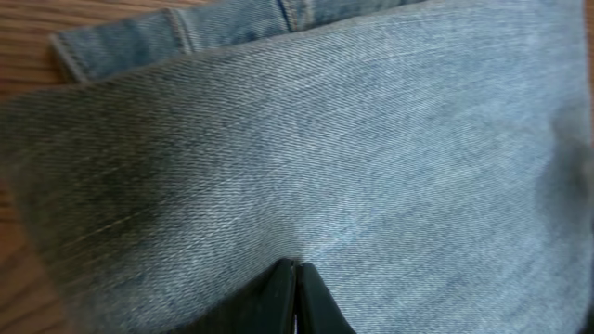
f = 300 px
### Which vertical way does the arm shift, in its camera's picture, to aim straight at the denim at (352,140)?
up

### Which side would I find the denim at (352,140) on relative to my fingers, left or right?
right

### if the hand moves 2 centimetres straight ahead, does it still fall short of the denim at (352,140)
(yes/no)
yes

